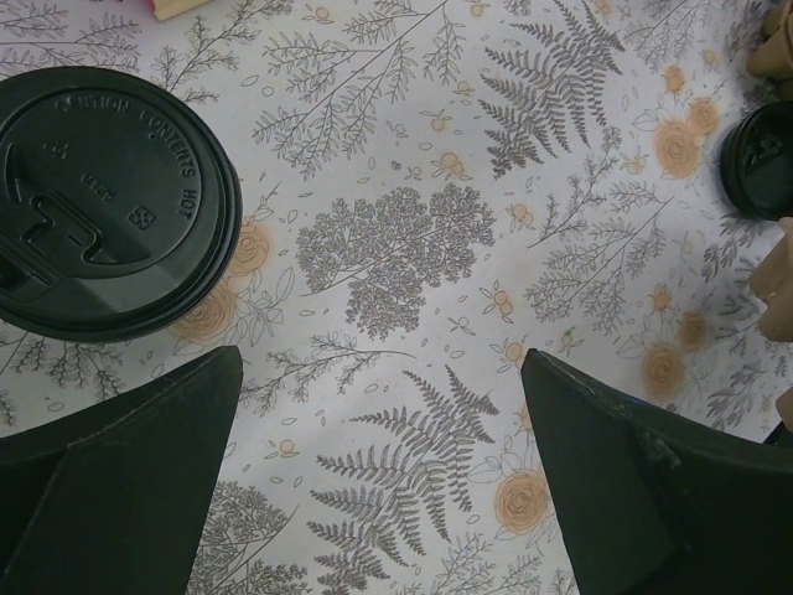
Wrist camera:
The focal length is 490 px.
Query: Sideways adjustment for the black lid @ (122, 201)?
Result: Left 0.082 m
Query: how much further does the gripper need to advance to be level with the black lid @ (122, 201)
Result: Roughly 0.039 m
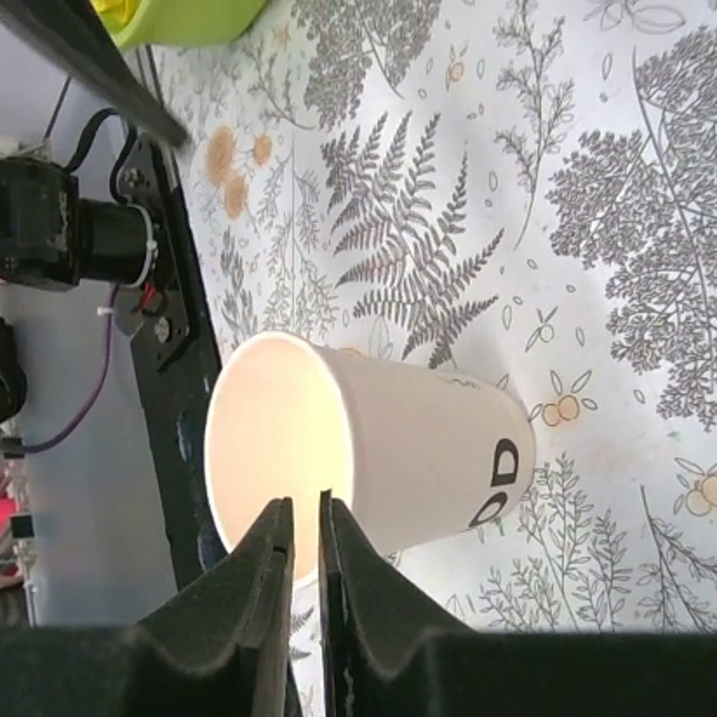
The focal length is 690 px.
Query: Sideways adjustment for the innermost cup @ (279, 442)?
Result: Left 0.012 m
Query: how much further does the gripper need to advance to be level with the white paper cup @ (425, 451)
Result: Roughly 0.058 m
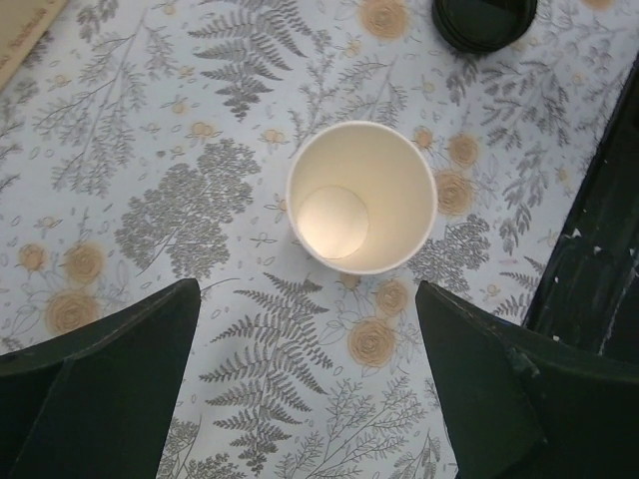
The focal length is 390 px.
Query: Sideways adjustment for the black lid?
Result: Right 0.146 m
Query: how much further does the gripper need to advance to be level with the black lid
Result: Roughly 0.290 m
